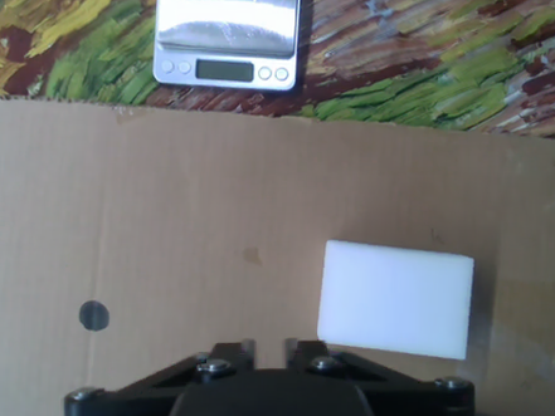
- relative to the sponge, is the small metal scale near (x=228, y=10) left or right in the picture?
- left
- The sponge doesn't move. Which direction in the frame, up or down, does the small metal scale near (x=228, y=10) have to travel to reach it?
- down
- Does the sponge measure over 4 centimeters across? Return a boolean.
- true
